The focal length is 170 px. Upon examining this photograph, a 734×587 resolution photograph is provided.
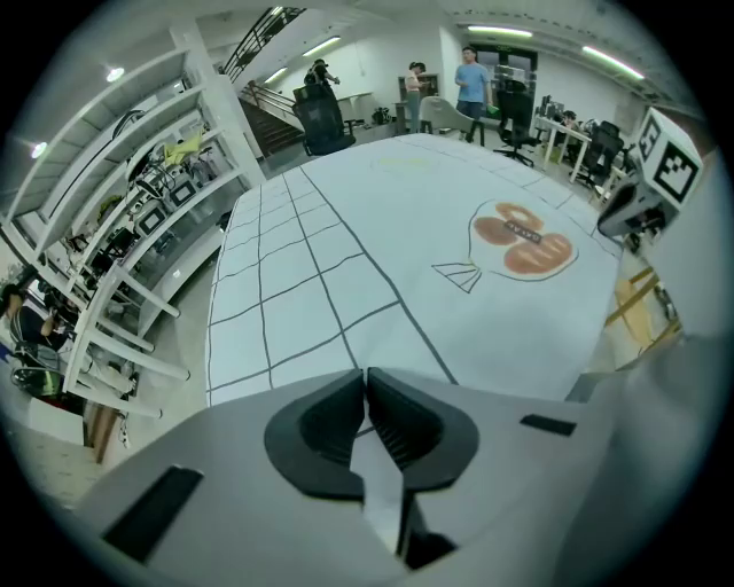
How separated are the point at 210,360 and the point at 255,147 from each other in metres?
4.466

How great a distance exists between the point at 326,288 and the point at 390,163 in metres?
0.299

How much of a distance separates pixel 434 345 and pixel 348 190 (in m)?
0.246

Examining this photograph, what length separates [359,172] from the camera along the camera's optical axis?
28.7 cm

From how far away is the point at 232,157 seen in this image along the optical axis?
4.106ft

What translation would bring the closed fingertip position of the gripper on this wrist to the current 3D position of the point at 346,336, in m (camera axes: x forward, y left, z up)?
(0.007, 0.019, 0.019)

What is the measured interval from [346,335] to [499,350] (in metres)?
0.104

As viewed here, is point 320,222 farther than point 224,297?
Yes

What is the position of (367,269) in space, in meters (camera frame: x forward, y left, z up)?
(0.148, -0.004, 0.015)

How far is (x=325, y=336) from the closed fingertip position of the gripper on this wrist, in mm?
40

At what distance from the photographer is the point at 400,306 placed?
12.3 cm

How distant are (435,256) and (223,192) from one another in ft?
8.359

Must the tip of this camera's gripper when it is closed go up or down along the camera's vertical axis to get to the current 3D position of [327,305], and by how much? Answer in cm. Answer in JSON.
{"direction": "up", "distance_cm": 3.9}

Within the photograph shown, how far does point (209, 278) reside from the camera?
4.340 feet

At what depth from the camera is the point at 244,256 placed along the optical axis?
19.6 centimetres

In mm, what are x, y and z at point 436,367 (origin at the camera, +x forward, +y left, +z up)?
(95, -45, -49)

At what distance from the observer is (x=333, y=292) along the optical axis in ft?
0.459

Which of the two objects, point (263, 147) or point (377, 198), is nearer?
point (377, 198)

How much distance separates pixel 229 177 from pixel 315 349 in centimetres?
186.6

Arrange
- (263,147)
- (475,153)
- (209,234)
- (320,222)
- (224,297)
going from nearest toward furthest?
(224,297) < (320,222) < (475,153) < (209,234) < (263,147)

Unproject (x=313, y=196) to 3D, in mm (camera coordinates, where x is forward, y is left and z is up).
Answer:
(257, 79, 148)

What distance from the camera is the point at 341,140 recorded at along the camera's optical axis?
5.146 feet

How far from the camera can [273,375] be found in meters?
0.107

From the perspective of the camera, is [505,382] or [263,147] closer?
[505,382]

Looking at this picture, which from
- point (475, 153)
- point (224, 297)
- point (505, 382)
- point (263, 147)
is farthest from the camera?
point (263, 147)

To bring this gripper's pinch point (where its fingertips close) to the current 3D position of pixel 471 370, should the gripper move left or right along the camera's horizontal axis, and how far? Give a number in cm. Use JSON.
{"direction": "right", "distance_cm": 5.9}

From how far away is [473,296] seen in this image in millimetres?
117
